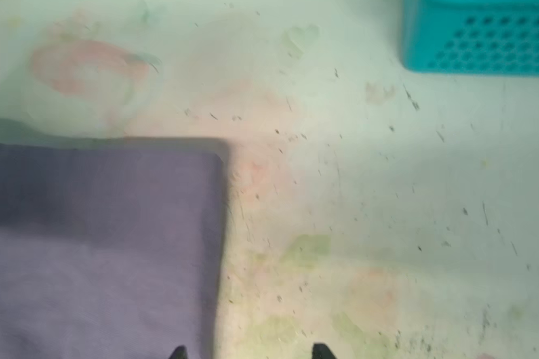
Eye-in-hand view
(1) If a hook dragged the teal perforated basket @ (505, 11) horizontally until it reached the nearer side edge of the picture, would it move right or left?
Solution: Right
(2) Is the strip of image to the left of the teal perforated basket @ (505, 11) wider than the strip to its right?
Solution: Yes
